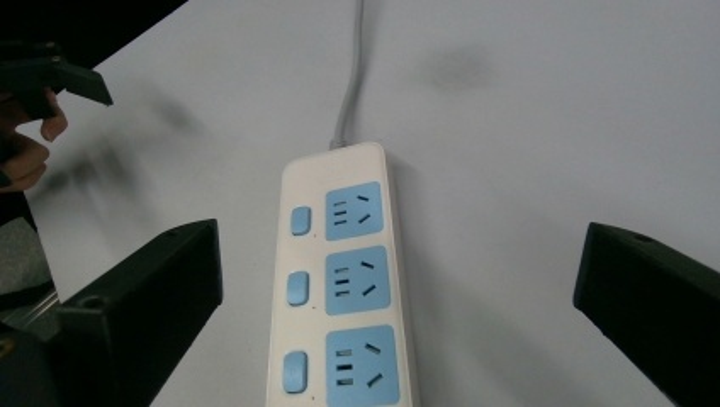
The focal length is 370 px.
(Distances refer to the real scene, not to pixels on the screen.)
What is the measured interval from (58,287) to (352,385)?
0.901 ft

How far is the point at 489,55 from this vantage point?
284mm

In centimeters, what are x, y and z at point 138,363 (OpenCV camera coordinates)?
(-3.8, 2.8, 6.3)

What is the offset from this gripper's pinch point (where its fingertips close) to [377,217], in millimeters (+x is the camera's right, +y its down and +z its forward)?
(1, 2, 94)

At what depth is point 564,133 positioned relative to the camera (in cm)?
23.0

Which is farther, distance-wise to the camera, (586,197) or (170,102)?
(170,102)

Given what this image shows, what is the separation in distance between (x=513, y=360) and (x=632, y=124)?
0.157 meters

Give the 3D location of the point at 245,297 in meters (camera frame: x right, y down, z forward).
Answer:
(-0.074, 0.062, 0.240)

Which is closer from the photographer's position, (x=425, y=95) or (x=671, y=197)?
(x=671, y=197)

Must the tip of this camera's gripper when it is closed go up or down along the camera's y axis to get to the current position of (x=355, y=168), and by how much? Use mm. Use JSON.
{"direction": "up", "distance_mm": 28}

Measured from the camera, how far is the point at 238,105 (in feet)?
1.144

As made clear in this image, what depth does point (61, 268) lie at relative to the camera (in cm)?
30.7

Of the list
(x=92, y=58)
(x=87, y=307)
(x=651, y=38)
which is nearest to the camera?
(x=87, y=307)

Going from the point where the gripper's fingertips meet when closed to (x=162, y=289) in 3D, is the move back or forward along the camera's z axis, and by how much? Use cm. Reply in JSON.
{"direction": "back", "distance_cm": 4.2}

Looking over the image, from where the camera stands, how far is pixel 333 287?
0.193 meters

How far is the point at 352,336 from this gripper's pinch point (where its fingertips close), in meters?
0.088

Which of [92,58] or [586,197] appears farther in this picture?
[92,58]

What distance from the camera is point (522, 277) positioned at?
0.641 ft

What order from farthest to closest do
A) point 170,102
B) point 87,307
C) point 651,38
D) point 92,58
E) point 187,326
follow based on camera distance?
point 92,58 → point 170,102 → point 651,38 → point 187,326 → point 87,307

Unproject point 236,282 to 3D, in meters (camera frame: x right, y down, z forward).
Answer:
(-0.082, 0.053, 0.248)

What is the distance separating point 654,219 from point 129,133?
1.457 feet

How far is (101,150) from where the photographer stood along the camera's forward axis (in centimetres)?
38.3

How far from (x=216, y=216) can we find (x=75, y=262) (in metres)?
0.135

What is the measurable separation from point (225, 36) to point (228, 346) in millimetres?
353

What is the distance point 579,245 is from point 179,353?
0.195 m

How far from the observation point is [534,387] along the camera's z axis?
0.170 m

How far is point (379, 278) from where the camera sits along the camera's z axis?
18.8 cm
